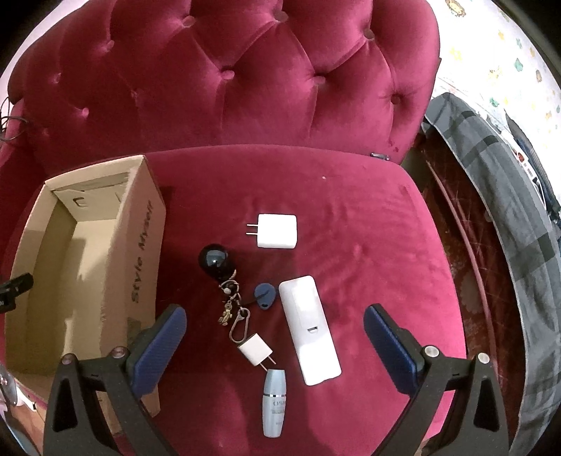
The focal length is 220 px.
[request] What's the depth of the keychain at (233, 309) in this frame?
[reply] 25.0 centimetres
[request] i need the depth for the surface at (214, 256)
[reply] 24.0 centimetres
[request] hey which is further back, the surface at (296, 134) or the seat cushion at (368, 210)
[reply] the surface at (296, 134)
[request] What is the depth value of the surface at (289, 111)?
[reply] 36.6 centimetres
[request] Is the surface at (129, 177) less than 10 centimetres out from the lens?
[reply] no
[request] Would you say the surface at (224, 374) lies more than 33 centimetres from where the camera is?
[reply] no
